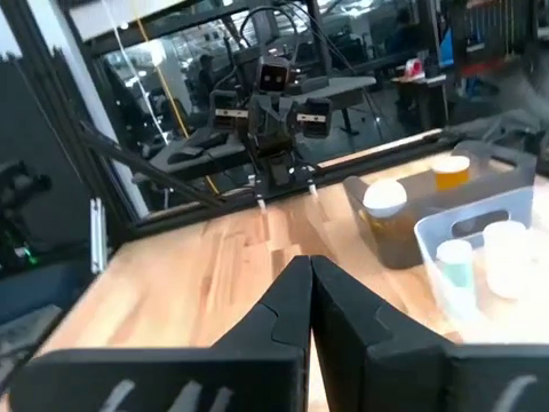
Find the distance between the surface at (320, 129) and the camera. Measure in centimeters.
It's 60.1 centimeters away.
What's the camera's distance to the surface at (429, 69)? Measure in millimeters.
Estimated at 2423 millimeters.
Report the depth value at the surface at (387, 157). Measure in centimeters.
That's 79.1 centimeters.
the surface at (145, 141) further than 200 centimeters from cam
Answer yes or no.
yes
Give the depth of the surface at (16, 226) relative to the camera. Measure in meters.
The depth is 0.799 meters.
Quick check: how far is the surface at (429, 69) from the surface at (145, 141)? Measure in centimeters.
Just about 279.3 centimeters.
